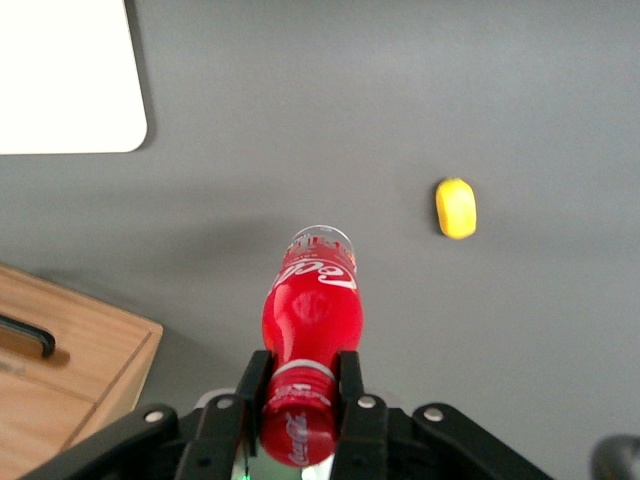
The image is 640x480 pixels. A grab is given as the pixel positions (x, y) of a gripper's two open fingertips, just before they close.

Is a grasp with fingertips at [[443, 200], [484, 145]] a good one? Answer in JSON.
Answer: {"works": false, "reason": "finger_hits_object"}

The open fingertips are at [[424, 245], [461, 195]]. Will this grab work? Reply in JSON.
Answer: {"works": false, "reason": "finger_hits_object"}

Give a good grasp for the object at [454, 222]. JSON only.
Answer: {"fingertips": [[432, 231], [471, 179]]}

